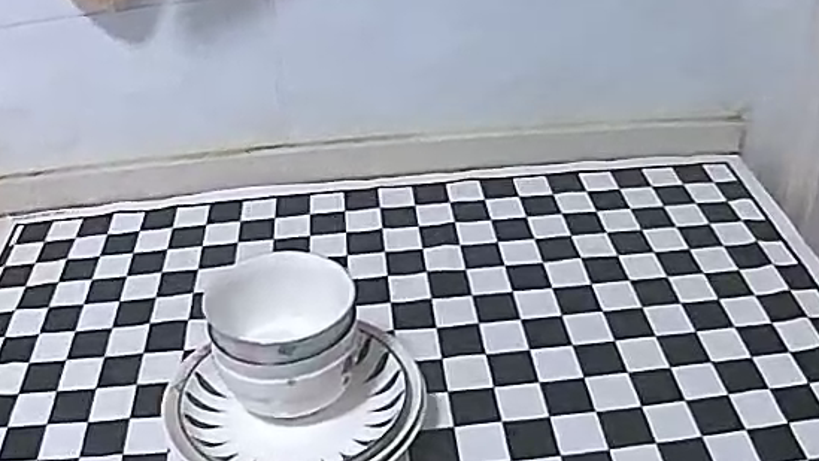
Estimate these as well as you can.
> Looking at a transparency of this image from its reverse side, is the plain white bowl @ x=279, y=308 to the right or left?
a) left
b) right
b)
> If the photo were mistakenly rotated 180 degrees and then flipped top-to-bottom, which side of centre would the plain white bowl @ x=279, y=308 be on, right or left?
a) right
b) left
a)
